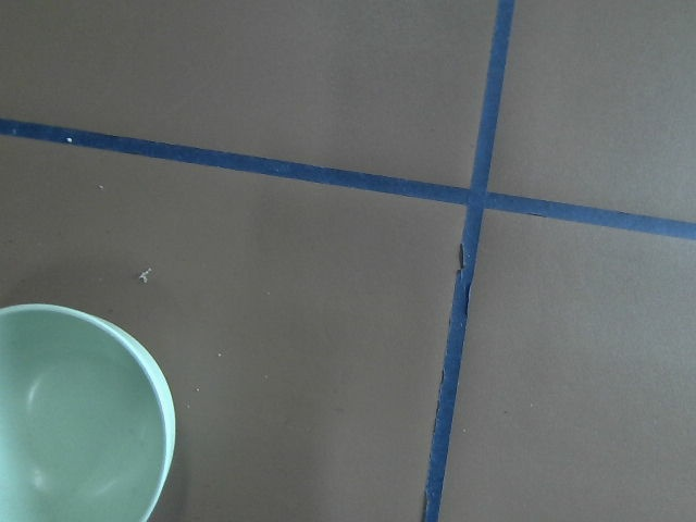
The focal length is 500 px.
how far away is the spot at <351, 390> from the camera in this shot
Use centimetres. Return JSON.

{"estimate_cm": 29.9}

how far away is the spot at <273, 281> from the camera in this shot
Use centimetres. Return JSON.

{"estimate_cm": 30.1}

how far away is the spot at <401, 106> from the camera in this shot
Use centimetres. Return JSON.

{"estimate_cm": 30.3}

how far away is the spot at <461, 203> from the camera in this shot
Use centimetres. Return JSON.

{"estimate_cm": 30.1}

